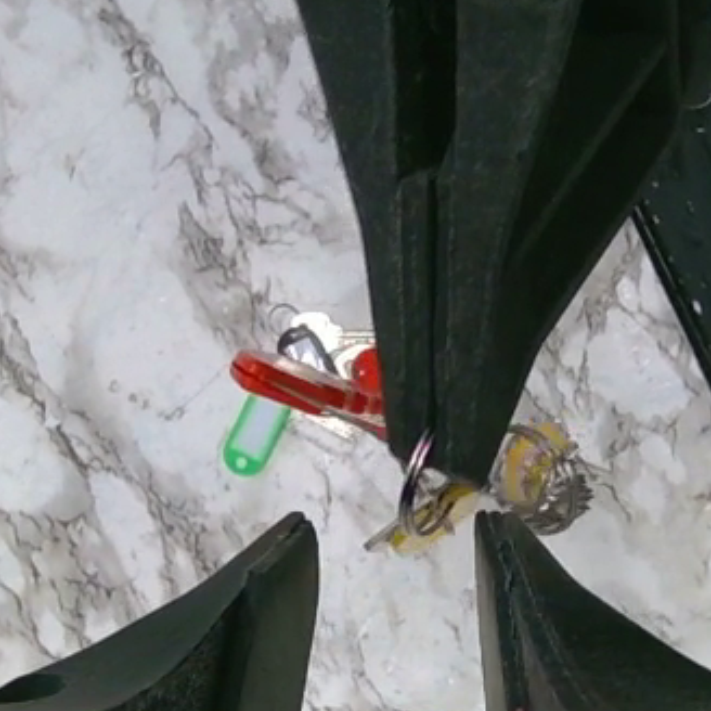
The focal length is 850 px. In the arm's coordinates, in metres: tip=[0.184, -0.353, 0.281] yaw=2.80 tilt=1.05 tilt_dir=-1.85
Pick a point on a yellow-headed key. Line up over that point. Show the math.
Yellow-headed key: pixel (434, 516)
Where the gripper would land: (476, 560)
Error right in the image ≈ 0.006 m (measured parallel to the ground, though from here the point appears left of the landing spot)
Error up in the image ≈ 0.003 m
Image right, in the arm's axes = (cos(yaw), sin(yaw)) = (cos(2.80), sin(2.80)) = (-0.942, 0.335)
Image up, in the arm's axes = (-sin(yaw), cos(yaw)) = (-0.335, -0.942)
Move = error right * image right + error up * image up = 0.006 * (-0.942, 0.335) + 0.003 * (-0.335, -0.942) = (-0.007, -0.001) m
New position = tip + move = (0.184, -0.353) + (-0.007, -0.001) = (0.177, -0.354) m
Length of the move = sqrt((-0.007)^2 + (-0.001)^2) = 0.007 m
Lined up before the move (within 0.02 m)? 0.007 < 0.02, so yes
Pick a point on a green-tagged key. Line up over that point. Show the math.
Green-tagged key: pixel (250, 436)
Where the gripper would land: (476, 560)
Error right in the image ≈ -0.111 m
Error up in the image ≈ 0.060 m
Image right, in the arm's axes = (cos(yaw), sin(yaw)) = (cos(2.80), sin(2.80)) = (-0.942, 0.335)
Image up, in the arm's axes = (-sin(yaw), cos(yaw)) = (-0.335, -0.942)
Move = error right * image right + error up * image up = -0.111 * (-0.942, 0.335) + 0.060 * (-0.335, -0.942) = (0.084, -0.094) m
New position = tip + move = (0.184, -0.353) + (0.084, -0.094) = (0.268, -0.447) m
Length of the move = sqrt(0.084^2 + (-0.094)^2) = 0.126 m
Lined up before the move (within 0.02 m)? 0.126 >= 0.02, so no
